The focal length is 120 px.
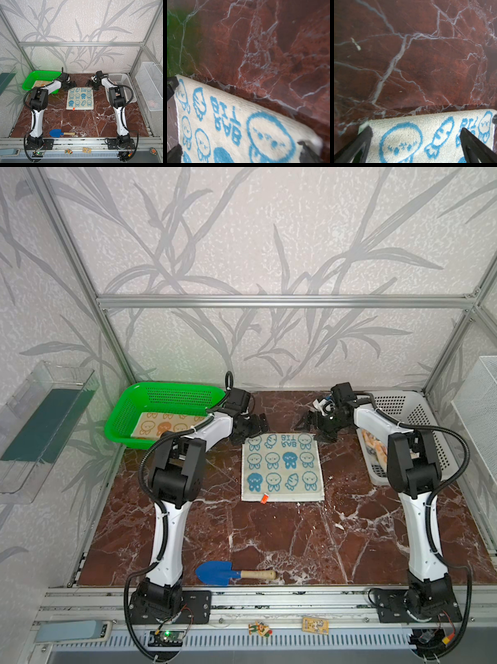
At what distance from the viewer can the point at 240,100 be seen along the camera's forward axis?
0.137 m

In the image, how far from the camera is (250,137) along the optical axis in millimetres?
131

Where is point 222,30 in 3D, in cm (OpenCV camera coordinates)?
(-3.2, -5.8, 14.5)

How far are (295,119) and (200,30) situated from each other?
168 millimetres

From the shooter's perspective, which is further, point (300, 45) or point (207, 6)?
point (207, 6)

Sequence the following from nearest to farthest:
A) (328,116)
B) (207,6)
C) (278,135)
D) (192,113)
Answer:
(328,116)
(278,135)
(207,6)
(192,113)

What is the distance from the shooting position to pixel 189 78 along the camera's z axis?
0.211m

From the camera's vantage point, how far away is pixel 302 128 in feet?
0.327

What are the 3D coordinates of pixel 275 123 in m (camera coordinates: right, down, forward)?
(0.024, 0.036, 0.112)

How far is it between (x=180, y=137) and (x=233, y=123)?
196mm

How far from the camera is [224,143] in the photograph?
0.163 metres

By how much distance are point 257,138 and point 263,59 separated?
77 mm

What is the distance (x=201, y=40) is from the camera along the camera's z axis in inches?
6.91

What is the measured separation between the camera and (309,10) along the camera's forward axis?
0.089 metres

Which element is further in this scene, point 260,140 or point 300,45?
point 260,140

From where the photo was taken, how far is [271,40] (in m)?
0.108

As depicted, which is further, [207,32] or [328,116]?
[207,32]

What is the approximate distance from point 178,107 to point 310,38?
267 mm

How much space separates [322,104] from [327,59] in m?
0.030

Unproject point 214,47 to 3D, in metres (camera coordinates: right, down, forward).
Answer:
(-0.047, -0.042, 0.159)

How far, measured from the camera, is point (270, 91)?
0.116 m

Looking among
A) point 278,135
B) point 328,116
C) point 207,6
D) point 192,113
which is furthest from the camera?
point 192,113
